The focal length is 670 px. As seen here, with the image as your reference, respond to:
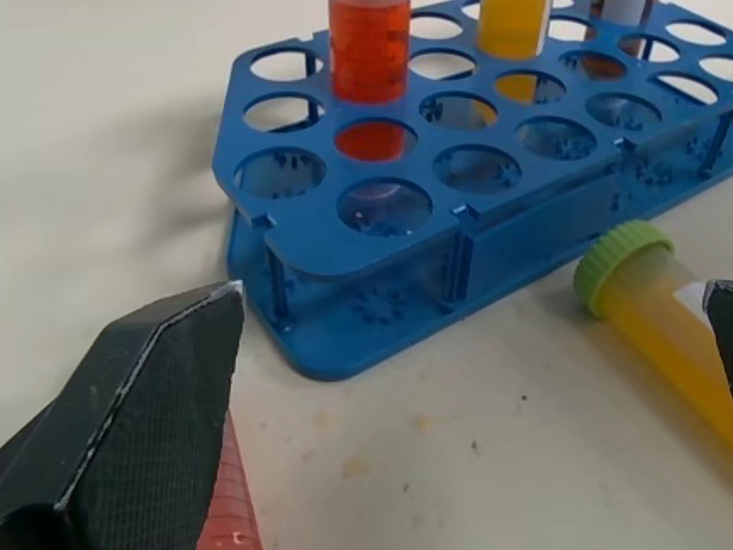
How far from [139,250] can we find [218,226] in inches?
1.12

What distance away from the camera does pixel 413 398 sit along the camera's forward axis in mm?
198

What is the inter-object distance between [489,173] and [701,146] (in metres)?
0.134

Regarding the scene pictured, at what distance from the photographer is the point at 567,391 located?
0.199 metres

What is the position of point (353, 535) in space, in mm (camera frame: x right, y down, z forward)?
(-3, 65, 168)

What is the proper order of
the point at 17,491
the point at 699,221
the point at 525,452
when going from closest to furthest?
the point at 17,491 → the point at 525,452 → the point at 699,221

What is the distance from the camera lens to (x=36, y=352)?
0.693 feet

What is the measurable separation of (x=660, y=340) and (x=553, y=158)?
0.233ft

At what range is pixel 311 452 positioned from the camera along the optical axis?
18.6 centimetres

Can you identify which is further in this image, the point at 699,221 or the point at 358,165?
the point at 699,221

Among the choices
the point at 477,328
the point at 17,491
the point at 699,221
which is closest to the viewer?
the point at 17,491

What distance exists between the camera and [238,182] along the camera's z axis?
0.679 feet

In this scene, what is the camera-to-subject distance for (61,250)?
0.244 m

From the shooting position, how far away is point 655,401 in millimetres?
196

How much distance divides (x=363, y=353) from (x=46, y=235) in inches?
5.10

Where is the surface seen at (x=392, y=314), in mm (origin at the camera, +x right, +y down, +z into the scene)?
(9, 13, 216)

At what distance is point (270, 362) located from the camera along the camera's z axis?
208 mm

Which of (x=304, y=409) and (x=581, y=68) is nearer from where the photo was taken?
(x=304, y=409)

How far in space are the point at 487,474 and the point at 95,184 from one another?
0.190m

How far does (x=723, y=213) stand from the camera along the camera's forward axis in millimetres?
261

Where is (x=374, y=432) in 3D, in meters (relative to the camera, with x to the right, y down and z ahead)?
(0.003, 0.044, 0.190)

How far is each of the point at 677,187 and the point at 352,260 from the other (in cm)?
16.5

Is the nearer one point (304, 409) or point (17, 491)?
point (17, 491)
